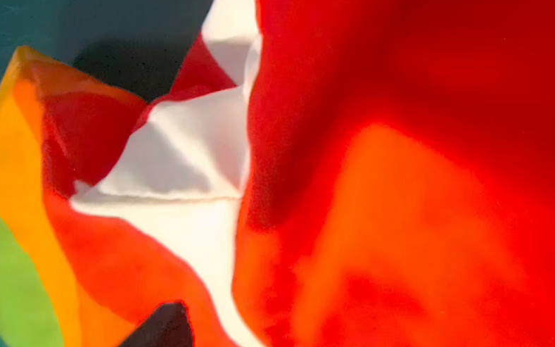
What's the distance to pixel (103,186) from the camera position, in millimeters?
165 mm, roughly.
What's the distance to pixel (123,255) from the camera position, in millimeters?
183 mm, roughly.
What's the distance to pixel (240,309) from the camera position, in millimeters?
153 mm, roughly.
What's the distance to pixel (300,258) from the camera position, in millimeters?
142 mm, roughly.
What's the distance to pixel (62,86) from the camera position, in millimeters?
206 mm, roughly.
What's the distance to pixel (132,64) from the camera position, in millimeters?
263 mm, roughly.
